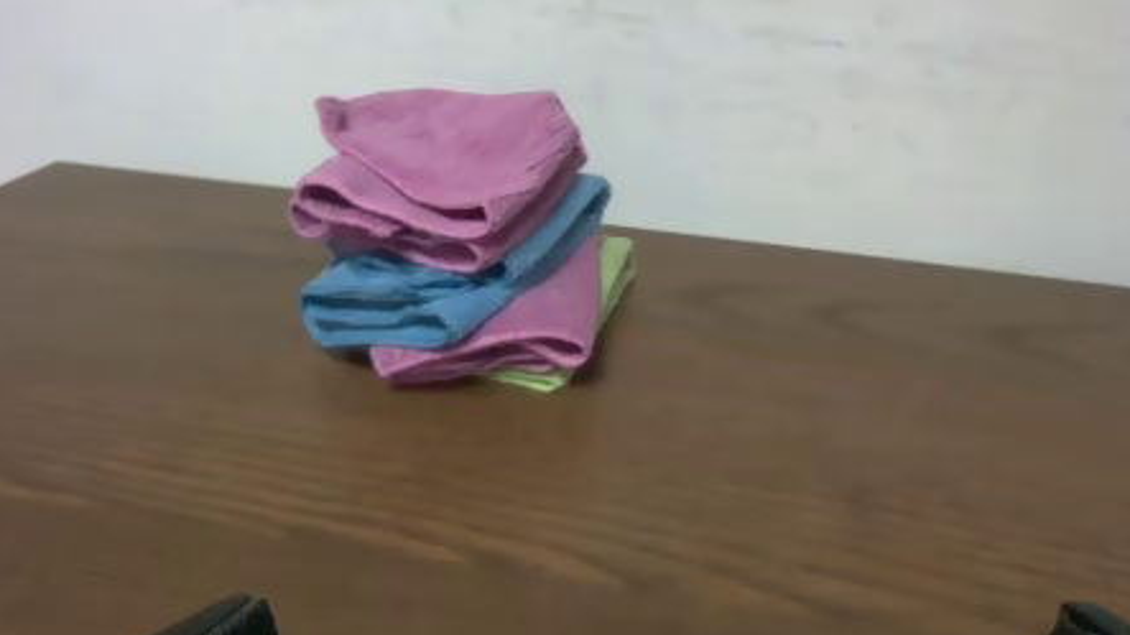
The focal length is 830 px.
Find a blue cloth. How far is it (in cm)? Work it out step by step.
Pixel: (378, 302)
Edges: (310, 330), (587, 235)
Size in the image = sqrt((587 - 310)^2 + (330 - 235)^2) = 293 px
True size: about 15.6 cm
Distance = focal length * true size / size in the image = 830 * 15.6 / 293 = 44.2 cm
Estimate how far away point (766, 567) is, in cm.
33.7
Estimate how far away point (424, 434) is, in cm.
39.5
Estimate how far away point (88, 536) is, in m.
0.325
